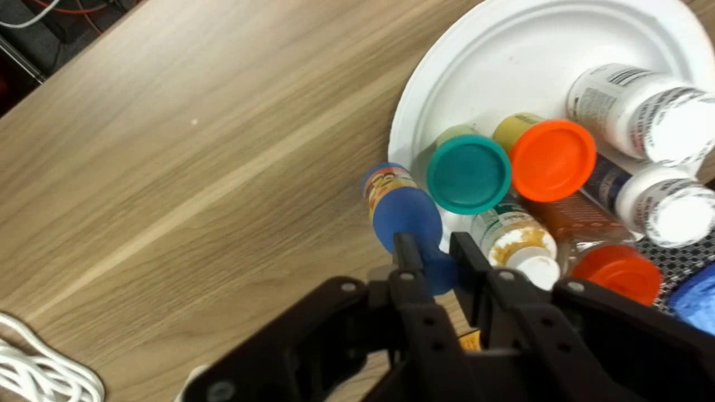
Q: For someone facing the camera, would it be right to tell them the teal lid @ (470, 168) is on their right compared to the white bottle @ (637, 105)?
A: yes
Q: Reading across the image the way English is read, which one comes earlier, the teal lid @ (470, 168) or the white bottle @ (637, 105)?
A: the teal lid
